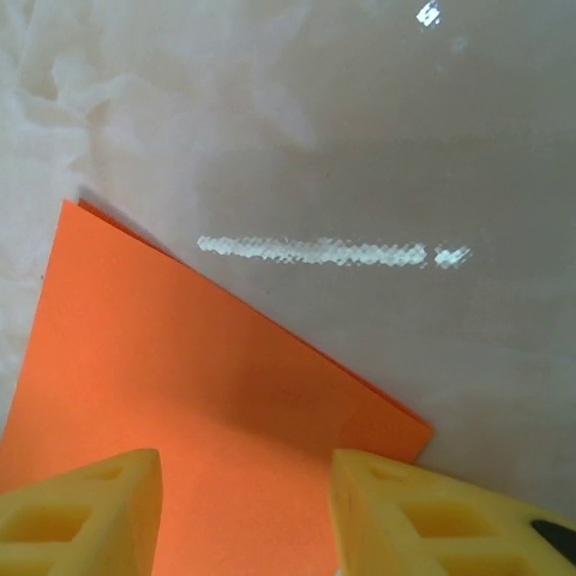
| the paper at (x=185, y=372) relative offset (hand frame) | left by 14 millimeters / up by 9 millimeters / forward by 21 millimeters |
